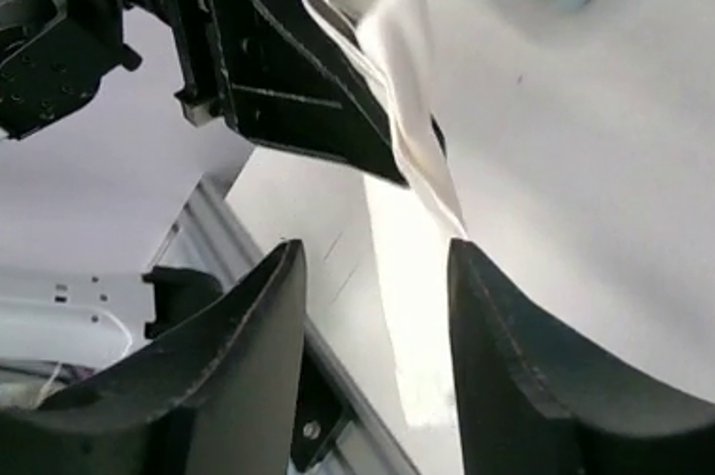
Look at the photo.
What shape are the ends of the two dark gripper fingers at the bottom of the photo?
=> They taper upward to narrow tips.
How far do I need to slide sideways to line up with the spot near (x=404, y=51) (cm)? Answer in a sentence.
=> The left/right gap between the gripper fingers and the spot near (x=404, y=51) measures 0.8 centimetres right.
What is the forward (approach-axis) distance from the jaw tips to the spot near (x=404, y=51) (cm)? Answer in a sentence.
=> In the gripper's forward direction, the gap from the tips to the spot near (x=404, y=51) measures 9.3 centimetres.
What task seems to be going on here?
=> Handling a piece of white cloth or similar thin material
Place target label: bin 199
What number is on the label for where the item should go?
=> Bin 199
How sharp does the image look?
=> The image looks rather soft and slightly blurry.
